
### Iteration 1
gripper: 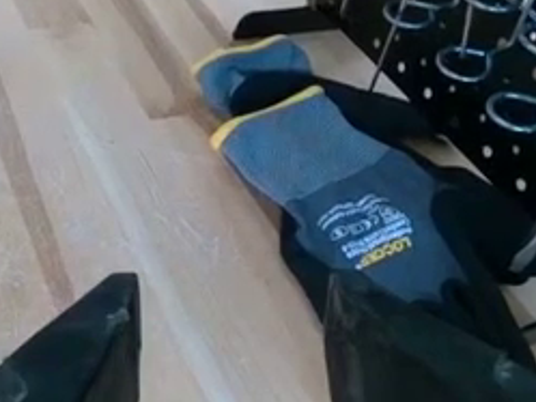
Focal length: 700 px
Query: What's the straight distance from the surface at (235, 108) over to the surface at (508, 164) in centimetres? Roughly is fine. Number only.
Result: 15
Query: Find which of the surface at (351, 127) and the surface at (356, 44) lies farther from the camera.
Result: surface at (356, 44)
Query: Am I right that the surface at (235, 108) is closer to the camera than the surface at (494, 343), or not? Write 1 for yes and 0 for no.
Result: 0

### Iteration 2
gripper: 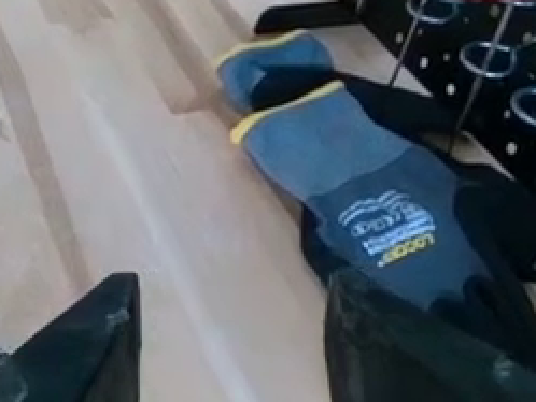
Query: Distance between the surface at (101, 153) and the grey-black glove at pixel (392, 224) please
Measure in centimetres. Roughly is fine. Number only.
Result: 15
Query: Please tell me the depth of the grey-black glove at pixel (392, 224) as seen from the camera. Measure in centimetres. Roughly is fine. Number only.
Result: 34

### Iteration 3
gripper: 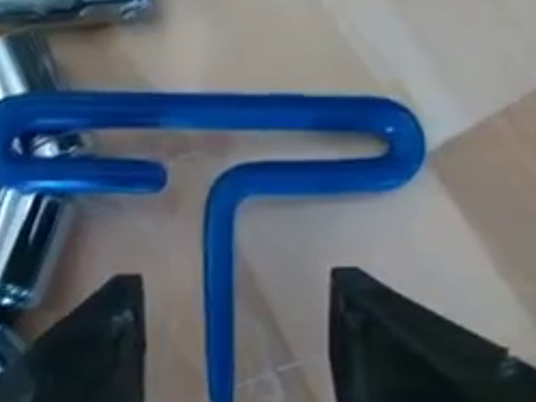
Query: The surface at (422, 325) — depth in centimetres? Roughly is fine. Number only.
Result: 9
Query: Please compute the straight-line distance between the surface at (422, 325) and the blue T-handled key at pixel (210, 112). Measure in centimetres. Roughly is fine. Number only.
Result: 5

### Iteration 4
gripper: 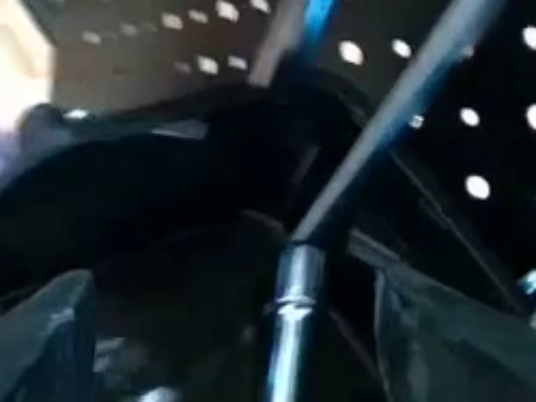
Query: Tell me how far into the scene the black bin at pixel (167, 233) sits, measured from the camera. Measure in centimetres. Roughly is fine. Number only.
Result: 18
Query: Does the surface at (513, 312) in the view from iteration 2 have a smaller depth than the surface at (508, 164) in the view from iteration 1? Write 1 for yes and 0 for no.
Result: 1

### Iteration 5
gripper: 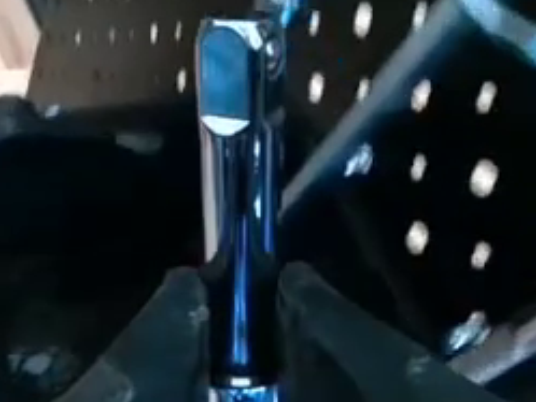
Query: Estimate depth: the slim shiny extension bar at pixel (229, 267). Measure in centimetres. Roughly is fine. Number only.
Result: 10
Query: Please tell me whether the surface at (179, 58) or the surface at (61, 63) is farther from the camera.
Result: surface at (61, 63)

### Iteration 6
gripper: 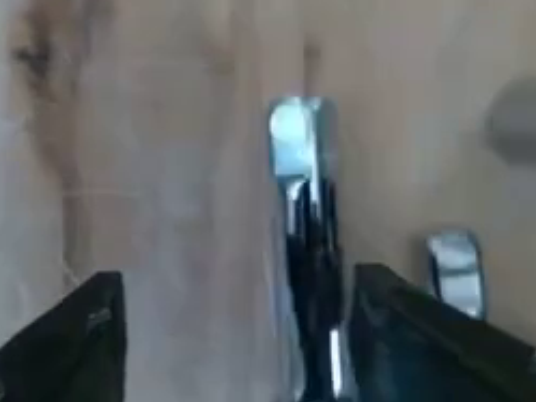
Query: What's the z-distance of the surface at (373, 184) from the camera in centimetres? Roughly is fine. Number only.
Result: 13
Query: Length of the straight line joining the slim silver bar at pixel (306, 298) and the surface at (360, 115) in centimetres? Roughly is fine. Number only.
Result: 3
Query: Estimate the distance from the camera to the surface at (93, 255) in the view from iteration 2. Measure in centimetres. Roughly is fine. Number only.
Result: 31
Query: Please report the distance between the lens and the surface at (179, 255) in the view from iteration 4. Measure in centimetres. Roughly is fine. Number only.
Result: 18
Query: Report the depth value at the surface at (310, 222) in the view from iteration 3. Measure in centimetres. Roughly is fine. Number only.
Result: 13
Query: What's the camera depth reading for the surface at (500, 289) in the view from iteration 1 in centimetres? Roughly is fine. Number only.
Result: 33
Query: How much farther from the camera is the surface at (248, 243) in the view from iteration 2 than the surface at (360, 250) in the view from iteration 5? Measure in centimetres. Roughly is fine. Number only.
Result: 16
